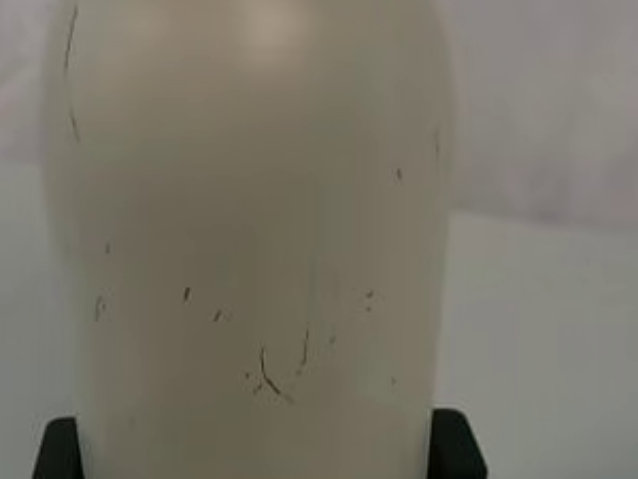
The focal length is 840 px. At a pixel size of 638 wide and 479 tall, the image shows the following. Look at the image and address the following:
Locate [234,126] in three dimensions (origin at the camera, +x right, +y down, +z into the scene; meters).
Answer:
(-0.011, -0.014, 0.106)

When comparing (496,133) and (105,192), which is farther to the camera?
(496,133)

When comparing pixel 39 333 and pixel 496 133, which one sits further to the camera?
pixel 496 133

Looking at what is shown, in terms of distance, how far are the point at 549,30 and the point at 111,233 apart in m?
0.385

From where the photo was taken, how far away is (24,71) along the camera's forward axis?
0.533 m

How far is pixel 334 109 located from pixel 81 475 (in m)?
0.088

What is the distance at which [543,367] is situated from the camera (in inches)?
13.26

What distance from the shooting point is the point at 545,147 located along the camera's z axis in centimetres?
48.4

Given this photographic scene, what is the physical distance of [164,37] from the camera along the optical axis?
0.104m

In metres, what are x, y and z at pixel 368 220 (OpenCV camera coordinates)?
(0.007, -0.003, 0.118)

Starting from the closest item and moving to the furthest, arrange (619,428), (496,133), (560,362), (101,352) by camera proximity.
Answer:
(101,352), (619,428), (560,362), (496,133)

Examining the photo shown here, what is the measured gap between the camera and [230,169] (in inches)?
4.26

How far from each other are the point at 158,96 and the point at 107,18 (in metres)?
0.013

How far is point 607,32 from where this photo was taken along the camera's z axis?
1.464 feet

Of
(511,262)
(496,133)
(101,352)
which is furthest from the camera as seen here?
(496,133)

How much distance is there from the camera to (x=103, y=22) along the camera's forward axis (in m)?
0.107

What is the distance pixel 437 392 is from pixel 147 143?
0.771 ft

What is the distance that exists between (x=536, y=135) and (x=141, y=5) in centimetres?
40.5

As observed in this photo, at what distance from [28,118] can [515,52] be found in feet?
1.041

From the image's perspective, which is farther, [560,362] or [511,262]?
[511,262]

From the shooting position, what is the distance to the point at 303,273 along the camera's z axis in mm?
117

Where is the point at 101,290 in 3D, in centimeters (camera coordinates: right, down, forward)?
(-3.2, 0.8, 12.2)

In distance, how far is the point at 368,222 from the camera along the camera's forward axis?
4.64 inches
